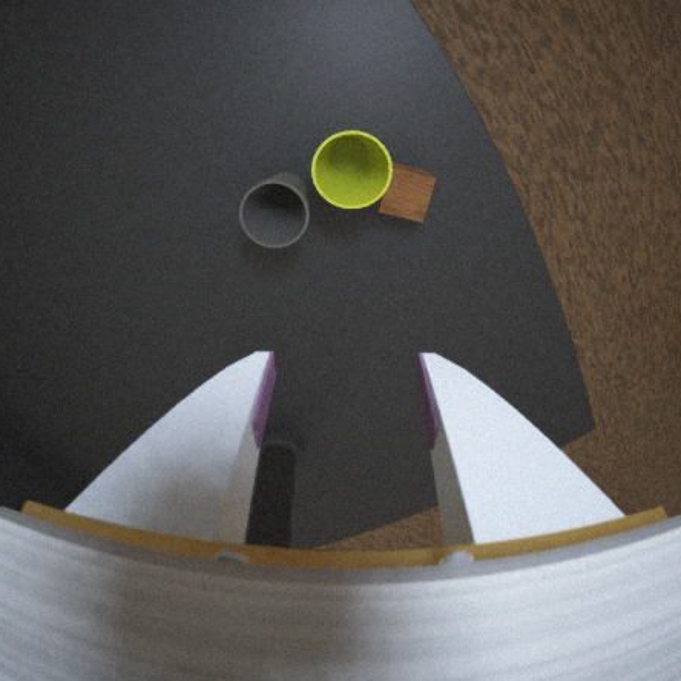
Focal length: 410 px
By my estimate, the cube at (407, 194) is 42.6 cm from the camera.
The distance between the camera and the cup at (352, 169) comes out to 45.6 cm.
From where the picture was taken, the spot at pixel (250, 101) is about 41.2 cm away.
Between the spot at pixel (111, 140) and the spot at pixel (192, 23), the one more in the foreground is the spot at pixel (192, 23).
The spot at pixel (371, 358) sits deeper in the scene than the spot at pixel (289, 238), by 20.4 cm.
